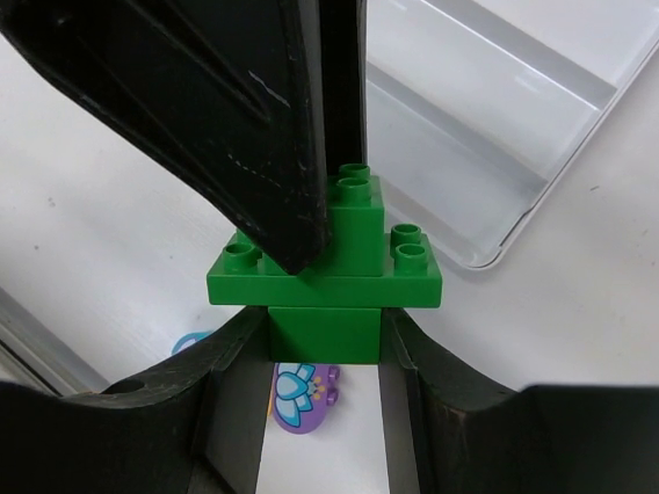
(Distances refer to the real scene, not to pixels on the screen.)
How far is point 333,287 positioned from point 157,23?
2.83 inches

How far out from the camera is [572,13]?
0.340 meters

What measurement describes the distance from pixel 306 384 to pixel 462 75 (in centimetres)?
25.8

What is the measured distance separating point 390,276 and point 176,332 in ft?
0.936

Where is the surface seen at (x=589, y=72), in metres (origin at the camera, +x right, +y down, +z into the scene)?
(0.196, -0.131, 0.333)

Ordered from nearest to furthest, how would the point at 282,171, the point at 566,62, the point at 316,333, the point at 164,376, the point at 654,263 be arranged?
the point at 164,376 < the point at 282,171 < the point at 316,333 < the point at 654,263 < the point at 566,62

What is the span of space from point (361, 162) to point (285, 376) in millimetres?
212

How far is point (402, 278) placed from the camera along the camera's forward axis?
0.119 m

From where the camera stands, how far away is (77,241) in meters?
0.385

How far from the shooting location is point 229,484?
8.5 centimetres

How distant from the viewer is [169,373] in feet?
0.269

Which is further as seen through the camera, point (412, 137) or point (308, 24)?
point (412, 137)

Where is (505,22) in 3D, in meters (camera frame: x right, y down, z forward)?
(0.137, -0.175, 0.347)

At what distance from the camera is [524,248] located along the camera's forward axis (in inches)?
12.97

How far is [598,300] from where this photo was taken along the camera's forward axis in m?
0.318

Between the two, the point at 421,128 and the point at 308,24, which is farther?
the point at 421,128

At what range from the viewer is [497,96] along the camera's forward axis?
341mm

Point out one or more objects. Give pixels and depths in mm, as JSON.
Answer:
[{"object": "purple lego", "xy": [305, 396], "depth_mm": 311}, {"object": "tray", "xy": [509, 99], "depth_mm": 340}]
